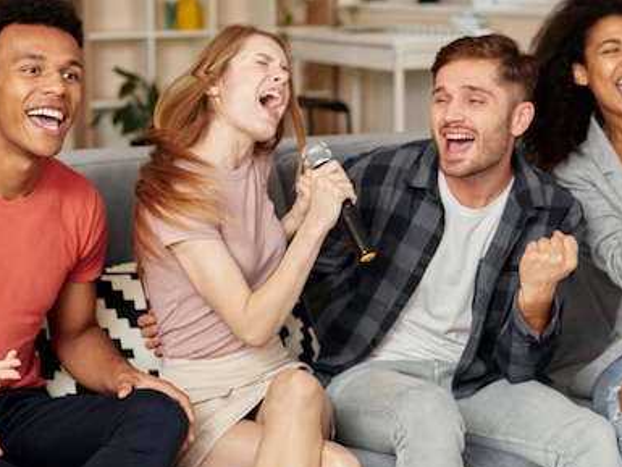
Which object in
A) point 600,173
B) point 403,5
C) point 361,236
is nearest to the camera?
point 361,236

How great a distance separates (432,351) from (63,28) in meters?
0.86

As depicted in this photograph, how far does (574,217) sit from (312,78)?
4708 mm

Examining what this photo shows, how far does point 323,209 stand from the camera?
6.55 feet

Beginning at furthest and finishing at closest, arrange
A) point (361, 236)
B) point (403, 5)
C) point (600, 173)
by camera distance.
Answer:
point (403, 5), point (600, 173), point (361, 236)

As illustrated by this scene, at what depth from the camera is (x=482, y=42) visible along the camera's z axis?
2.27m

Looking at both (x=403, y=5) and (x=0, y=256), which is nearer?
(x=0, y=256)

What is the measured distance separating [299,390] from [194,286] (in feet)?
0.92

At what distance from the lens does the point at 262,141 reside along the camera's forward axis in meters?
2.24

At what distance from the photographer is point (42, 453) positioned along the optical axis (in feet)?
6.51

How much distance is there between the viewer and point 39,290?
207 cm

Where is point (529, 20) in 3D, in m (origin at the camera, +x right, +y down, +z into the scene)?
(0.94, -0.92, 5.47)

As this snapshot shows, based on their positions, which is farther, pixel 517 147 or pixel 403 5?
pixel 403 5

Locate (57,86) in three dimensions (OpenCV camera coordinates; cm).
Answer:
(-40, -23, 199)

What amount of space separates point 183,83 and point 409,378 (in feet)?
2.09

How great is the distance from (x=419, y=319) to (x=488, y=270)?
6.3 inches

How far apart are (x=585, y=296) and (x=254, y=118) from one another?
905 millimetres

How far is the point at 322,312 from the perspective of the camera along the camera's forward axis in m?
2.37

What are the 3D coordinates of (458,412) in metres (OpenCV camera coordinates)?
(0.24, 0.29, 2.09)

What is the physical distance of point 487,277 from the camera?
88.1 inches

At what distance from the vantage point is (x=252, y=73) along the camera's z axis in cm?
214

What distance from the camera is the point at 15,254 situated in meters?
2.04

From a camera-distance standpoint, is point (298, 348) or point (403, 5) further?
point (403, 5)
